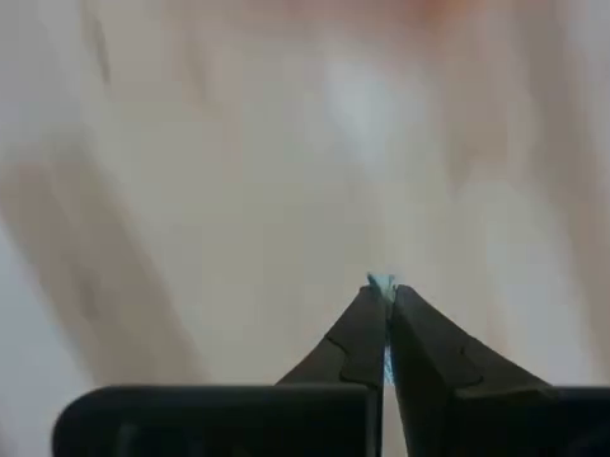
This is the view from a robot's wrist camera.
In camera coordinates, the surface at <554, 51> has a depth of 18.1 centimeters.
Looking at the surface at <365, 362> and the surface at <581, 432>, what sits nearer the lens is the surface at <581, 432>.
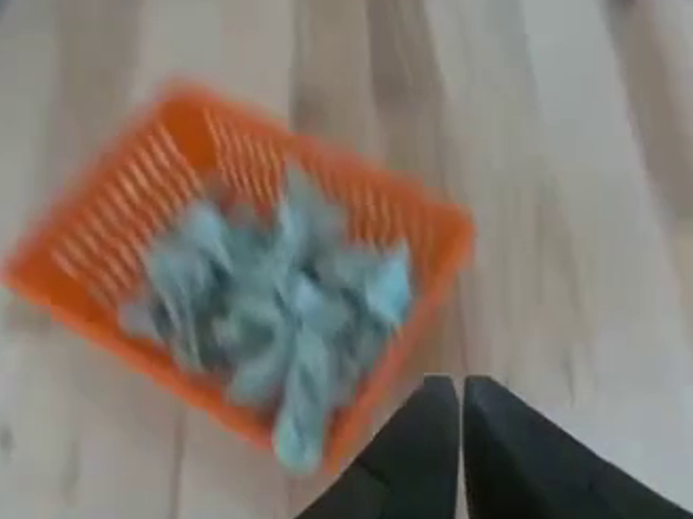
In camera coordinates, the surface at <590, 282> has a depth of 30.2 centimeters.
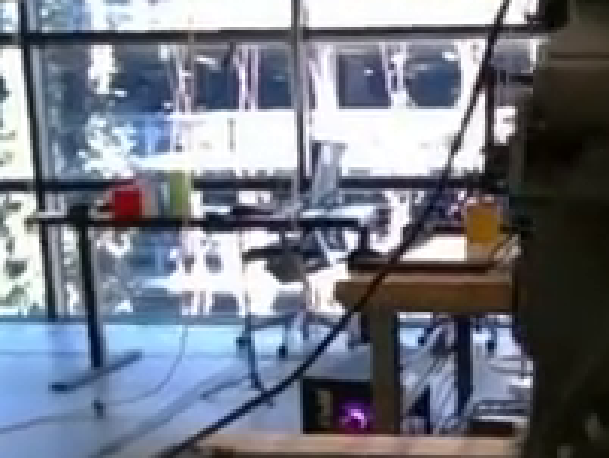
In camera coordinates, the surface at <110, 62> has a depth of 506.5 centimeters.
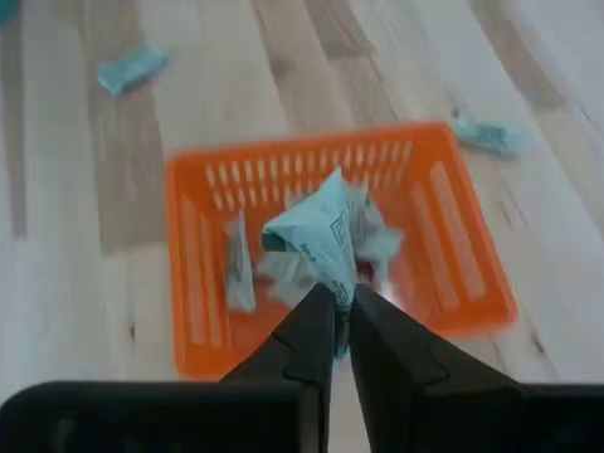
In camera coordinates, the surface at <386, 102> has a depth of 29.8 centimeters.
